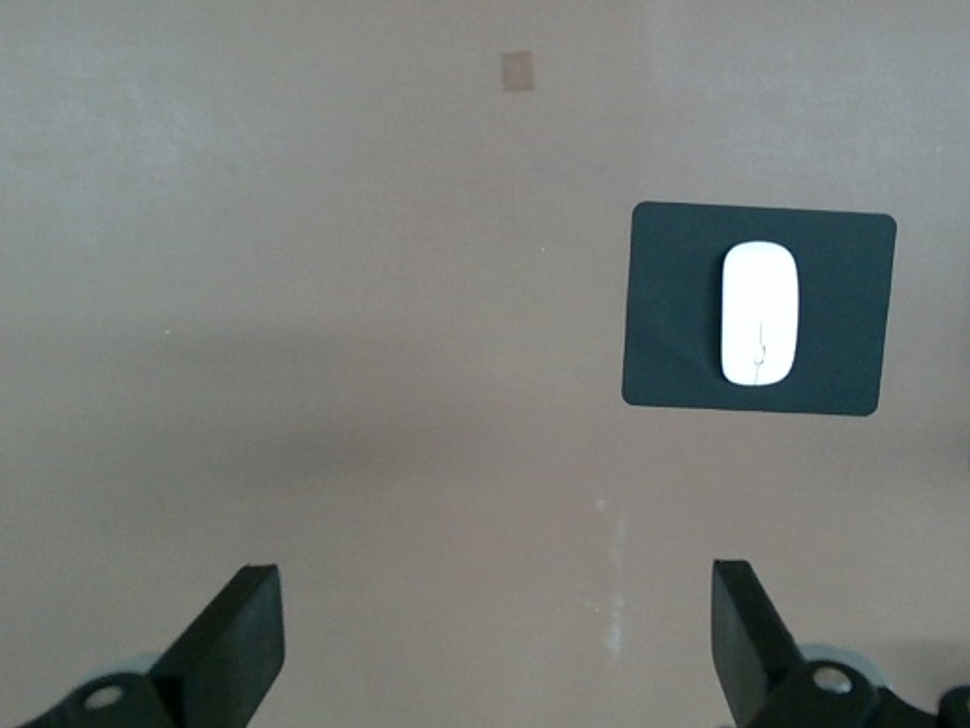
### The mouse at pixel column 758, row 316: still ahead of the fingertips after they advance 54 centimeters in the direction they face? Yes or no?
No

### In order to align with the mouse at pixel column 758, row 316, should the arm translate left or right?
right

